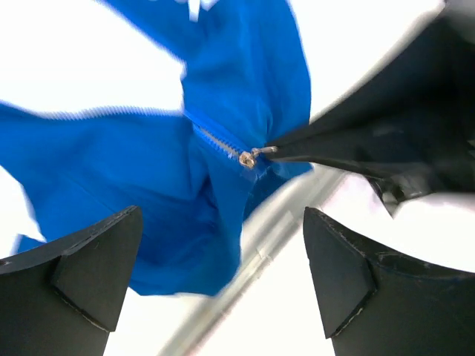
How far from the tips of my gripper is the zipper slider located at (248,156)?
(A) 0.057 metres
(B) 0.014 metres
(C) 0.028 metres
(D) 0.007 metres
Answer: A
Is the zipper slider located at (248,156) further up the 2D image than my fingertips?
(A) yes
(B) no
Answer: A
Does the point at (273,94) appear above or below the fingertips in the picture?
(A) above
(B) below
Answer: A
